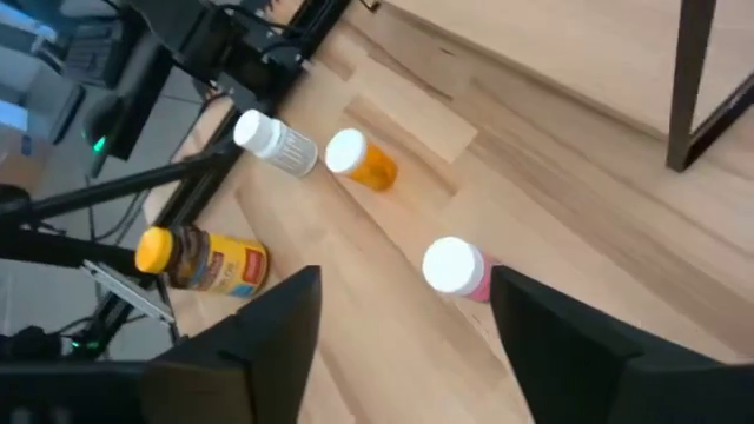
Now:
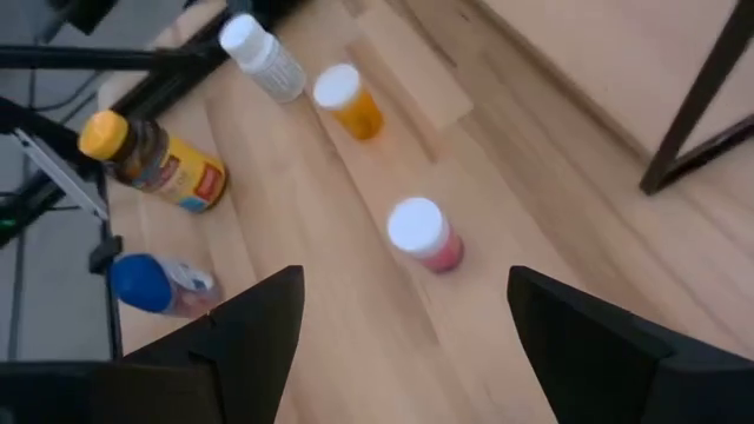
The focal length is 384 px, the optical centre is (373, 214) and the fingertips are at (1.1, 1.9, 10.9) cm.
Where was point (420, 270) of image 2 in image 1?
[470, 305]
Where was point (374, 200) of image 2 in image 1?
[407, 246]
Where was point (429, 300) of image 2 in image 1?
[488, 333]
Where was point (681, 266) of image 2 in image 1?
[741, 237]
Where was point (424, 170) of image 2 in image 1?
[447, 202]
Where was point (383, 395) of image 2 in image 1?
out of view
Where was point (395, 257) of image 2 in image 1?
[442, 298]
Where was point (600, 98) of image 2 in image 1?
[598, 95]
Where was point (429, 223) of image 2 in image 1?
[462, 260]
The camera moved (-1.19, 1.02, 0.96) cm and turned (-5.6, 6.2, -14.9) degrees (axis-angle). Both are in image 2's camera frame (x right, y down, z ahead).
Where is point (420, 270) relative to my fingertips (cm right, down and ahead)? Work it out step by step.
In image 1: (470, 305)
Lens distortion: small
Without the rotation = (470, 305) rotated by (5.6, -6.2, 14.9) degrees = (405, 281)
Disparity in x = 405 - 420 = -15 px
Pixels from centre = 405 - 373 = 32 px
Depth = (focal length * move right - pixels from centre * move ahead) / disparity = (384 * (-1.19) - 32 * 0.96) / (-15) = (-456.96 - 30.72) / (-15) = -487.68 / (-15) = 32.5 cm
Right of the camera = (x - centre x) * depth / focal length = (420 - 373) * 32.5 / 384 = 4.0 cm
Down from the camera = (y - centre y) * depth / focal length = (270 - 214) * 32.5 / 384 = 4.7 cm
Offset = (right, down, depth) - fingertips = (4.0, 4.7, 32.5) - (1.1, 1.9, 10.9) = (2.9, 2.8, 21.6) cm
Between the fingers? no
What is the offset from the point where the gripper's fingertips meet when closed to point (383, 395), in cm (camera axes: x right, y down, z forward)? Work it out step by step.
In image 1: out of view, so can't triangulate
Depth ~ 30.2 cm
Right of the camera = (x - centre x) * depth / focal length = (383 - 373) * 30.2 / 384 = 0.8 cm
Down from the camera = (y - centre y) * depth / focal length = (395 - 214) * 30.2 / 384 = 14.2 cm
Offset = (right, down, depth) - fingertips = (0.8, 14.2, 30.2) - (1.1, 1.9, 10.9) = (-0.3, 12.3, 19.3) cm
Between the fingers? no
